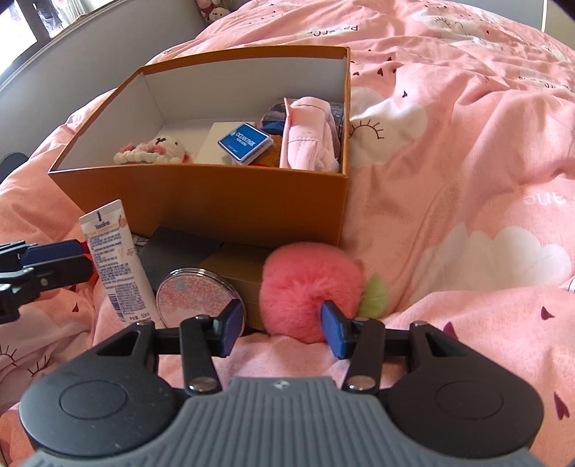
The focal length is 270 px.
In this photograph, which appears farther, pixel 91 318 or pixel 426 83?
pixel 426 83

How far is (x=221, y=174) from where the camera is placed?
0.536 ft

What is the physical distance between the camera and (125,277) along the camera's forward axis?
0.585ft

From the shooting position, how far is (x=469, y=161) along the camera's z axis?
18.9 centimetres

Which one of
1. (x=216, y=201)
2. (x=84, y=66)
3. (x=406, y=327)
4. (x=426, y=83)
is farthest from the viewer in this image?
(x=84, y=66)

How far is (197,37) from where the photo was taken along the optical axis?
754 mm

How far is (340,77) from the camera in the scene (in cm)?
27.8

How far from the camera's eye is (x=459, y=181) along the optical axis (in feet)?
0.62

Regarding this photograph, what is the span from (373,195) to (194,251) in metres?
0.18

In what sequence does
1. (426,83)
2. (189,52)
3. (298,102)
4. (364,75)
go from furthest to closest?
(189,52) → (364,75) → (426,83) → (298,102)

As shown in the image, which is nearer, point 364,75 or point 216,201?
point 216,201

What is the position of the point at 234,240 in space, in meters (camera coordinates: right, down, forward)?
(-0.043, -0.002, 0.236)

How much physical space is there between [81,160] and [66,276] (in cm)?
19.2

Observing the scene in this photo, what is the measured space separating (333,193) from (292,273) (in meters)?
0.06

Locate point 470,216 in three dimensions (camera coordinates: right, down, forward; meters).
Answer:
(0.162, -0.022, 0.191)

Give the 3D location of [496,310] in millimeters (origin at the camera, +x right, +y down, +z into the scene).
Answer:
(127, 41, 119)

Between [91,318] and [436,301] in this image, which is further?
[91,318]

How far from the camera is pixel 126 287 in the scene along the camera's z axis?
0.18 meters

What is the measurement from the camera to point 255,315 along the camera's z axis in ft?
0.64

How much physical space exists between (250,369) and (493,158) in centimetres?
27.4

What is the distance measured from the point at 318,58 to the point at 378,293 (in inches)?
10.47

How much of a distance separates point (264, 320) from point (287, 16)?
2.403 ft

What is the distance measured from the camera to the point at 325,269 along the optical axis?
174 mm
